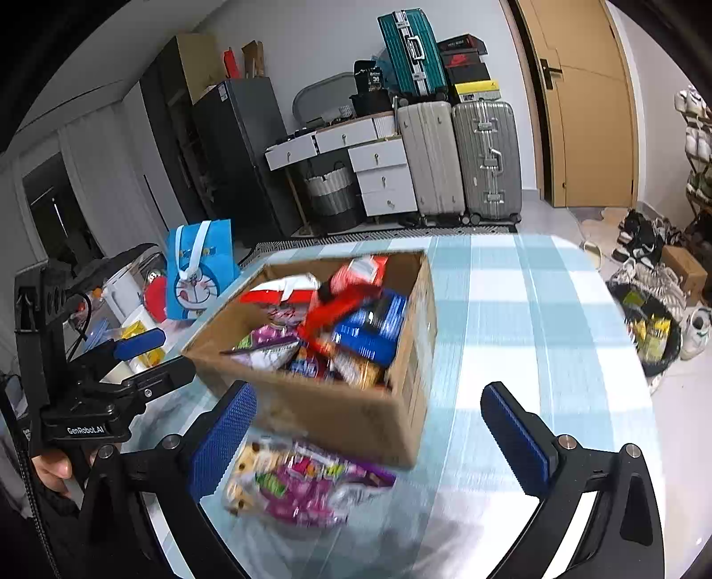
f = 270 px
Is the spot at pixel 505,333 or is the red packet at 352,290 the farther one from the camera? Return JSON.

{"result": "spot at pixel 505,333"}

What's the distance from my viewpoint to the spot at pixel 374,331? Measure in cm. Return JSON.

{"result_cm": 21.5}

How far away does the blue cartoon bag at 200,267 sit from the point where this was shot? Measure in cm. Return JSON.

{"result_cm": 61.0}

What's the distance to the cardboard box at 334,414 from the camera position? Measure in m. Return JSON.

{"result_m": 0.166}

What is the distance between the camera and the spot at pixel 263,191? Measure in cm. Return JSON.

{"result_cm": 199.0}

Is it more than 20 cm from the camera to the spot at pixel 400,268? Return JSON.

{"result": true}

